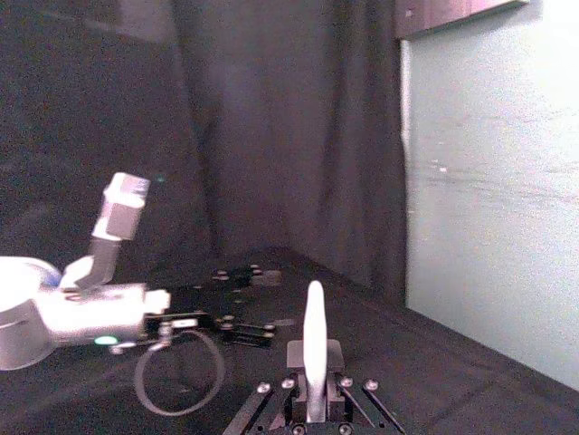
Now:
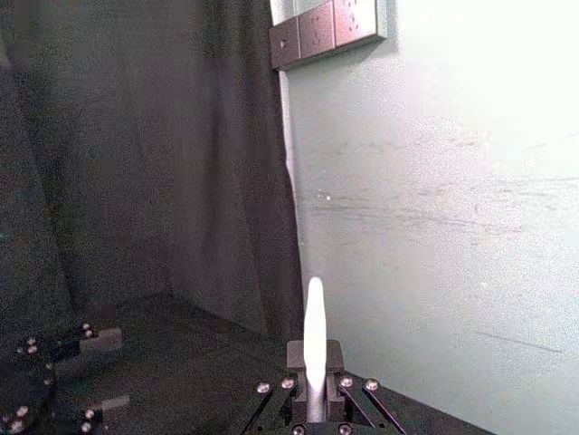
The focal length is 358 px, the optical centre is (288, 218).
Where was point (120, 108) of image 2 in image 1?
[257, 82]
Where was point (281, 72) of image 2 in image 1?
[405, 41]
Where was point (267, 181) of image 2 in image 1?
[382, 150]
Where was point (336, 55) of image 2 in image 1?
[467, 23]
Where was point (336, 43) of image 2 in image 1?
[469, 11]
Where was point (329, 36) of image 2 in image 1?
[461, 4]
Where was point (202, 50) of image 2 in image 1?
[329, 24]
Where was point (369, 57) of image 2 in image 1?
[506, 24]
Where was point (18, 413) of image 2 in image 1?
[226, 318]
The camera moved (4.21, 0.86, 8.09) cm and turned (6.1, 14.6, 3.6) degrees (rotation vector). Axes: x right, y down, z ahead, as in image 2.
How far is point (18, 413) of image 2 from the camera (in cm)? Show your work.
Match in image 1: (226, 318)
Lens distortion: small
Without the rotation = (226, 318) rotated by (-6.1, -14.6, -3.6) degrees = (130, 378)
Shift in x = 130 − 18 = 112 px
Pixels from centre = 130 − 288 = -158 px
Depth = (focal length × move right − pixels from centre × move ahead) / shift = (358 × 4.21 − (-158) × 8.09) / 112 = (1507.18 − (-1278.22)) / 112 = 2785.4 / 112 = 24.9 cm
